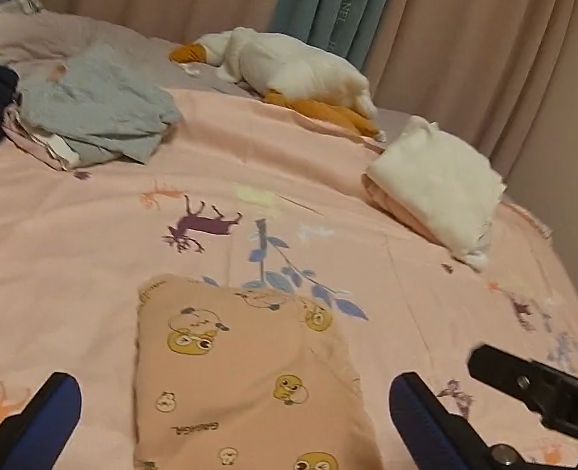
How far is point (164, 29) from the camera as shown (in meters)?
1.153

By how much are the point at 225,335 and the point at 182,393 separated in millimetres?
58

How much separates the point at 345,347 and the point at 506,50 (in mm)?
1568

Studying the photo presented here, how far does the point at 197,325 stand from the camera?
25.1 cm

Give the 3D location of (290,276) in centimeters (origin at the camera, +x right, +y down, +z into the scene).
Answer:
(0.2, 4.6, 41.0)

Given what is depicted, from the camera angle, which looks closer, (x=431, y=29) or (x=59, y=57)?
(x=59, y=57)

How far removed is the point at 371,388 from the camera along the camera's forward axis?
309 millimetres

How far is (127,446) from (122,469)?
17mm

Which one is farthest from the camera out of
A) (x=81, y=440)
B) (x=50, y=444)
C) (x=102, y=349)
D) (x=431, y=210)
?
(x=431, y=210)

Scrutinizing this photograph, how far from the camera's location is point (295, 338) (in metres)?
0.280

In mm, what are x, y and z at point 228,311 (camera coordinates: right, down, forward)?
(-45, 58, 275)

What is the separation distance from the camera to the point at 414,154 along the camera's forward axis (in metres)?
0.651

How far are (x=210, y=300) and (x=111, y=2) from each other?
1.338 metres

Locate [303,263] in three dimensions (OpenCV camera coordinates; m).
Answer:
(0.018, 0.034, 0.441)

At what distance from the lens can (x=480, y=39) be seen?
3.998 feet

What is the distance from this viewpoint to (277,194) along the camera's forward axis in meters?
0.560

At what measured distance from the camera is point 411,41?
48.48 inches

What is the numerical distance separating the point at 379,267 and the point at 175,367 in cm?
34.7

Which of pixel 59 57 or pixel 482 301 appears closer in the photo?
pixel 482 301

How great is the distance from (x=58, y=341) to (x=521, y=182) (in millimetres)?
1818

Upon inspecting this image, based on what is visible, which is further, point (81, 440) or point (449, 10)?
point (449, 10)

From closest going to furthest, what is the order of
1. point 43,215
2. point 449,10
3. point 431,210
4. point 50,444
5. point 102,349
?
1. point 50,444
2. point 102,349
3. point 43,215
4. point 431,210
5. point 449,10

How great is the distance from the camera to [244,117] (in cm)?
64.8
